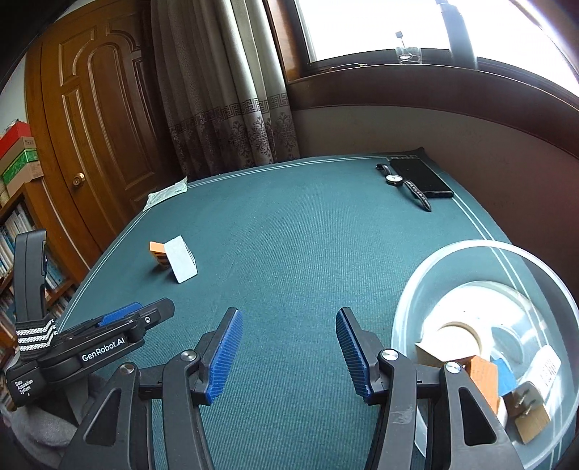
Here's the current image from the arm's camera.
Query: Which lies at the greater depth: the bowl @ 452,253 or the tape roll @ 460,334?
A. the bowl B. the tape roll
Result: A
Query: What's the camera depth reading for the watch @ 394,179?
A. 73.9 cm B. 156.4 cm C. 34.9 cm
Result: C
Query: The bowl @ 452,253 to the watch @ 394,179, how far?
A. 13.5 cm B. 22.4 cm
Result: B
